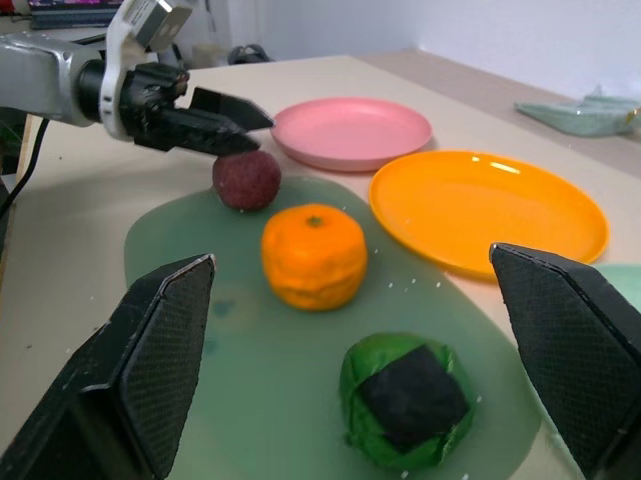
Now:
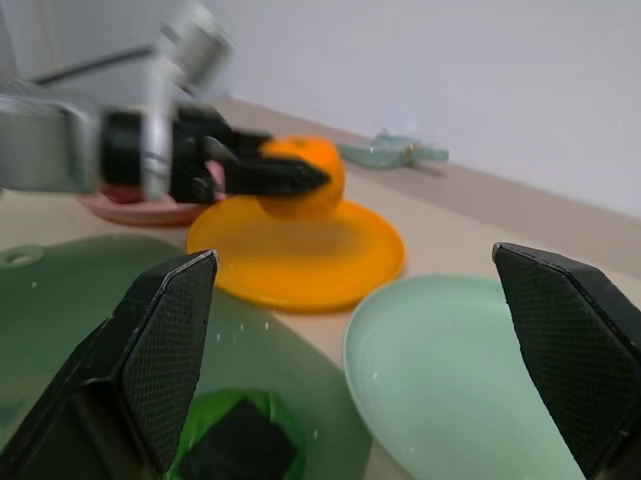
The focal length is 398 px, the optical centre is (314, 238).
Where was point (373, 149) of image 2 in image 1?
[580, 112]
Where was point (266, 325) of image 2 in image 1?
[438, 284]
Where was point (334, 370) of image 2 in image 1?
[505, 343]
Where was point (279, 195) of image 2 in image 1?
moved
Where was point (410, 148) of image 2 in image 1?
[632, 113]
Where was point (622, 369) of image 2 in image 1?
on the gripper
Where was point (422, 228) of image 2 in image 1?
[633, 211]
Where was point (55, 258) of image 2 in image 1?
hidden
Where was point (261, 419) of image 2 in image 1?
[438, 368]
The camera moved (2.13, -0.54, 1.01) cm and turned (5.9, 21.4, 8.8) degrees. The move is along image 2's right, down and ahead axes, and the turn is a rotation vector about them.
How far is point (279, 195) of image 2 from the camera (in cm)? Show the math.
In image 1: it moved, so can't triangulate
Depth ≈ 29.1 cm
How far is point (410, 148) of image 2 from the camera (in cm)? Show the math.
In image 1: (632, 113)
Lens distortion: small
With the camera's turn undone = (632, 113) rotated by (-5.9, -21.4, -8.8) degrees = (419, 147)
Disparity in x = 419 − 410 = 9 px, too small to triangulate
Depth ≈ 61.3 cm
